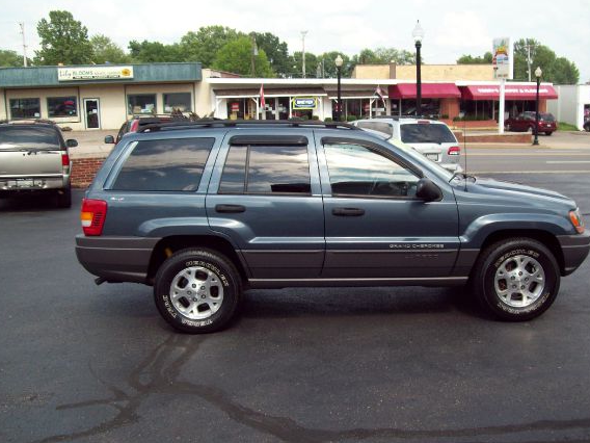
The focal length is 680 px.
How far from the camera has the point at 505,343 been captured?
5613 mm

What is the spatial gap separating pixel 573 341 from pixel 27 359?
4.46 m

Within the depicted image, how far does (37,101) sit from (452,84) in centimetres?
3300

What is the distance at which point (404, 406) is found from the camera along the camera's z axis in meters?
4.43

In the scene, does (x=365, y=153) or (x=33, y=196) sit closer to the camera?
(x=365, y=153)

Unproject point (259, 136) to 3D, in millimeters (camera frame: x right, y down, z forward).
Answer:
(-321, -760, 6118)

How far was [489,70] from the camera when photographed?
62208 mm

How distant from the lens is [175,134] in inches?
244

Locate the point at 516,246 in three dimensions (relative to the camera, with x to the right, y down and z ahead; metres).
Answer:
(1.99, 0.23, 6.07)

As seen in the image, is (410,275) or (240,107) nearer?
(410,275)

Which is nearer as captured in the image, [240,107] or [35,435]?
[35,435]

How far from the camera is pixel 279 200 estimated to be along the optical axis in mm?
5938

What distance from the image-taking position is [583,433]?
13.1ft

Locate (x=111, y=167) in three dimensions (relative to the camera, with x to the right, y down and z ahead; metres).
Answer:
(-1.64, -0.48, 6.13)

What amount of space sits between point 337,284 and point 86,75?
4707 centimetres

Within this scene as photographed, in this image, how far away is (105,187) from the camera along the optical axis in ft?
19.9

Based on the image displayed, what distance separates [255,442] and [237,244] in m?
2.26

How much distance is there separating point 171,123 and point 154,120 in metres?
10.3

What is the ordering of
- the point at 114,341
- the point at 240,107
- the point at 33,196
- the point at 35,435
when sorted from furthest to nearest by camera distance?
the point at 240,107
the point at 33,196
the point at 114,341
the point at 35,435

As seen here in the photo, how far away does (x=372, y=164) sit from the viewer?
607 centimetres

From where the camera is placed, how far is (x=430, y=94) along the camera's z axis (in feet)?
182

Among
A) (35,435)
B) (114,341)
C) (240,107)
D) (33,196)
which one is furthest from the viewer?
(240,107)

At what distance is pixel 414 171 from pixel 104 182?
276cm
